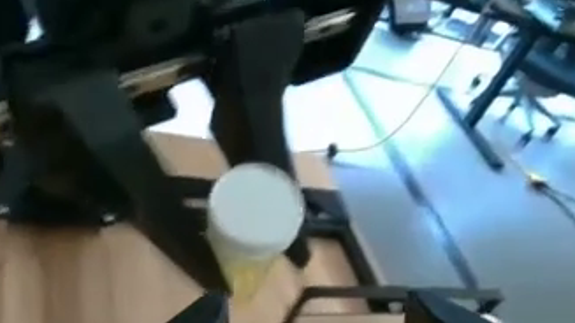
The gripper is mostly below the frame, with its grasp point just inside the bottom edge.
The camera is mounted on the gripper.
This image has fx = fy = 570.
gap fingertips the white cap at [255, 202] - 6 cm
